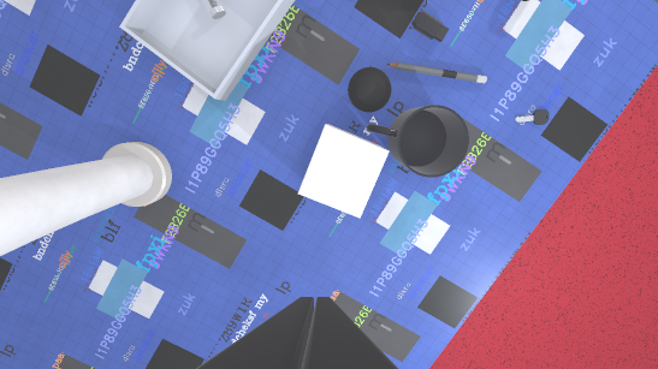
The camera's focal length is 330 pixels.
Q: How far does the mug sit from the gripper fingertips?
A) 1724 millimeters
B) 640 millimeters
C) 390 millimeters
D) 1050 millimeters
A: C
Q: Which is the shorter reach from the fingertips, the ball or the box at <343, 171>?
A) the box
B) the ball
A: A
Q: To point the jaws dead-on at the bolt at <215, 9>, how much should they move horizontally and vertically in the tool frame?
A) left by 148 millimeters; down by 202 millimeters
B) right by 148 millimeters; down by 202 millimeters
C) right by 148 millimeters; up by 202 millimeters
D) left by 148 millimeters; up by 202 millimeters
A: D
Q: Compute the distance along the gripper's forward axis from the finger tips to the bolt at <215, 9>.
A) 346 millimeters
B) 200 millimeters
C) 599 millimeters
D) 1037 millimeters
A: A
Q: From the tips of the fingers, how far forward along the approach axis is the surface at <344, 46>?
A) 369 millimeters
B) 946 millimeters
C) 591 millimeters
D) 1513 millimeters
A: A
Q: Vertical offset of the pencil w.r.t. gripper axis, gripper frame.
A) up by 129 millimeters
B) down by 129 millimeters
A: A
Q: I'm teleoperating. How do I nudge the gripper in its own frame to get to the plug at <430, 27>?
A) right by 124 millimeters; down by 184 millimeters; forward by 354 millimeters
B) left by 124 millimeters; down by 184 millimeters; forward by 354 millimeters
C) right by 124 millimeters; up by 184 millimeters; forward by 354 millimeters
D) left by 124 millimeters; up by 184 millimeters; forward by 354 millimeters
A: C
